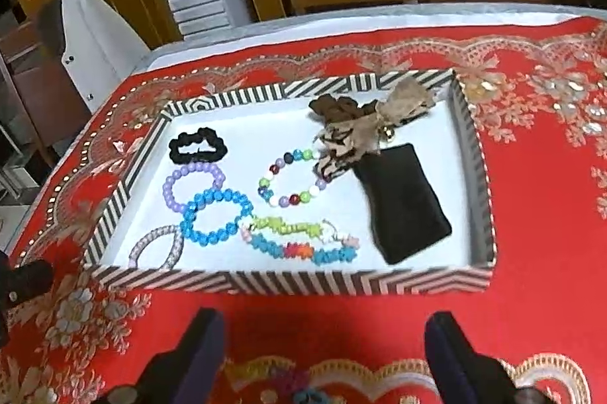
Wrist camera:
For my lab report, what is the width of the black pouch? Answer in centimetres.
Answer:
5
Give the 3D distance separating the black scrunchie at (x=205, y=135) and the black pouch at (x=411, y=221). Answer in centimetres.
Answer:
26
What's the distance to the black pouch from the camera position? Answer in centimetres.
Answer:
28
distance camera the black scrunchie
Answer in centimetres.
Answer:
43
